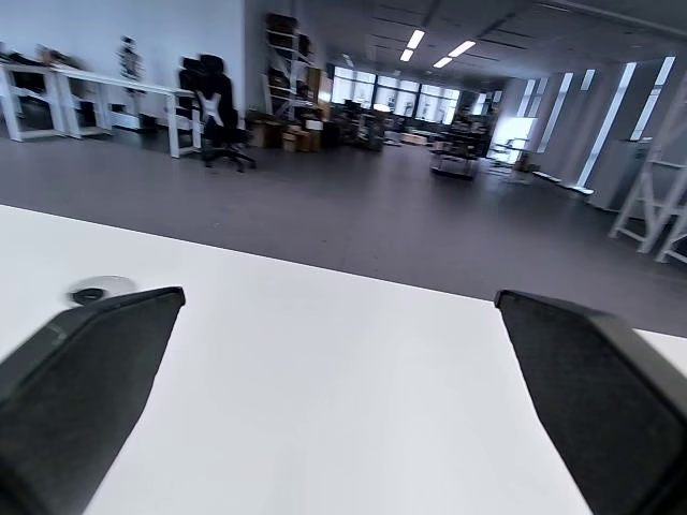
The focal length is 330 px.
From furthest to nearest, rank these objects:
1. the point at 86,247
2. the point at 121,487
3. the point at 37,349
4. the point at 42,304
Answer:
the point at 86,247 → the point at 42,304 → the point at 121,487 → the point at 37,349

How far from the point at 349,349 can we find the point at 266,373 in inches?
3.02

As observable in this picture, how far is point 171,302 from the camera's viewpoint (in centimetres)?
9.3

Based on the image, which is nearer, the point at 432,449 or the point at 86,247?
the point at 432,449

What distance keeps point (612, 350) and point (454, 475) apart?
18.6 cm

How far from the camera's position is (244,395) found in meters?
0.232

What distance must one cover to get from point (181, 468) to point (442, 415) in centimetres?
17.6

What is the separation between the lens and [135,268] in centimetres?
34.9

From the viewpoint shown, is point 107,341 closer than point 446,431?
Yes

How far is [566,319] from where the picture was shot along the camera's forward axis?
70 millimetres

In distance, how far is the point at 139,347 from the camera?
0.255 ft

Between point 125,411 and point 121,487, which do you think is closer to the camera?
point 125,411

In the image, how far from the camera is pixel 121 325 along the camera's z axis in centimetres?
7.0

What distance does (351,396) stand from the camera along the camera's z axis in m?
0.247

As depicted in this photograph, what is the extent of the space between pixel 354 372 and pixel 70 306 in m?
0.251

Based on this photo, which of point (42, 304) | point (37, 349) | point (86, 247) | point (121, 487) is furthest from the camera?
point (86, 247)

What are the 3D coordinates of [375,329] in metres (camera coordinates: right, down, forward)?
(0.032, 0.054, 0.324)

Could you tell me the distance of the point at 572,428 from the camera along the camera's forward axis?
2.62 inches

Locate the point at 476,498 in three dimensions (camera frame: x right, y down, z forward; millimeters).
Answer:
(80, 133, 195)

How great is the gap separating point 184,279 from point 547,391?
1.144ft

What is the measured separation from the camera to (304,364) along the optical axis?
0.267 meters

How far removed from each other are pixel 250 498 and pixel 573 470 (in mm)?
166

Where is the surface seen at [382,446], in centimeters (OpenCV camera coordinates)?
(2.6, 11.3, 21.5)
